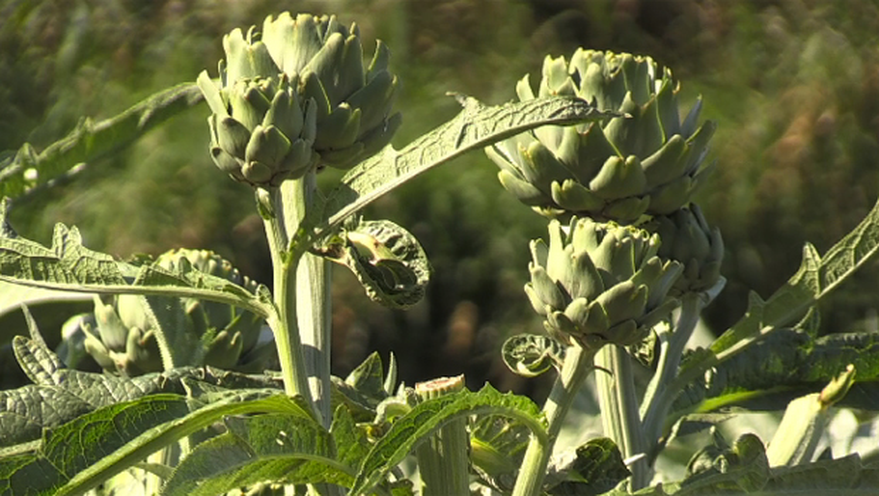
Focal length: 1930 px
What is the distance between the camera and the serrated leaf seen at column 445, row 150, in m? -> 0.821 meters
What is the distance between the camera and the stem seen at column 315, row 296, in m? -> 0.885 meters
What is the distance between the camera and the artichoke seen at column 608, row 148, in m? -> 0.975 meters
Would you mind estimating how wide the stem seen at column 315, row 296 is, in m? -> 0.015 meters
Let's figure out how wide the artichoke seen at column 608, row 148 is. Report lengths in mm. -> 113 millimeters
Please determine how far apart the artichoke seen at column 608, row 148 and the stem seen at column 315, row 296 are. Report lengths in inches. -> 7.2 inches
